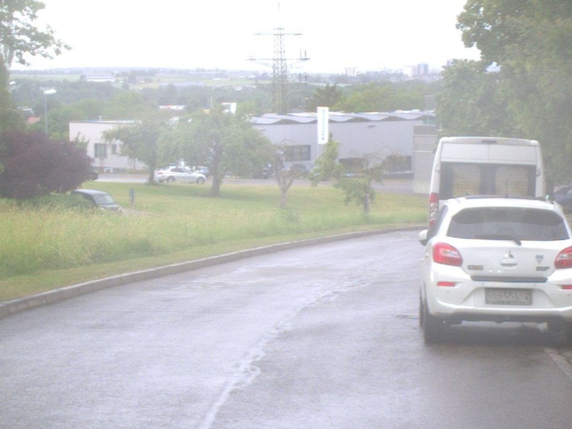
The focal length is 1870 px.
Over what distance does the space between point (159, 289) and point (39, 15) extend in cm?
562

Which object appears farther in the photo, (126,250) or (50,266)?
(126,250)

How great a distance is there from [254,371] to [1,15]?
18.8 ft

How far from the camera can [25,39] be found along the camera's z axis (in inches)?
921

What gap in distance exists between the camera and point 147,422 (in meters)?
12.2

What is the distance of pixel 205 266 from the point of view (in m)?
34.2

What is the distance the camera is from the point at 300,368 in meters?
16.4

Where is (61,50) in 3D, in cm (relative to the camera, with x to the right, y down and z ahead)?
(-284, -207, 2362)

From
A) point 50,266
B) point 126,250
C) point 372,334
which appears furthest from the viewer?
point 126,250

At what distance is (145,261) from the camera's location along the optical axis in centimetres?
3401

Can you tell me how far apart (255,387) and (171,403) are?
149 cm

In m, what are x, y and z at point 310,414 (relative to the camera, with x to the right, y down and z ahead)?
(0.17, 1.37, 12.94)

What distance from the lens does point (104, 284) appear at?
27233mm

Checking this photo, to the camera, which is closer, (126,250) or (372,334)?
(372,334)

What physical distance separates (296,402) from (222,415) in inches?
41.1

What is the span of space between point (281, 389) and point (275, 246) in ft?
91.1

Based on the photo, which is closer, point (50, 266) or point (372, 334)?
point (372, 334)

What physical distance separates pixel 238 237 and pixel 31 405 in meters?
30.5

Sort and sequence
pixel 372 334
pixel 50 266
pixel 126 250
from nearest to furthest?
pixel 372 334 < pixel 50 266 < pixel 126 250

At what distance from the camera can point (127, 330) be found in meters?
20.1

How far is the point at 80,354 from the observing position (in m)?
16.9

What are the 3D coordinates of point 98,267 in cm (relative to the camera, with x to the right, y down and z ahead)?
(-310, 87, 3098)

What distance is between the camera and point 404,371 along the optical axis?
15.8 m
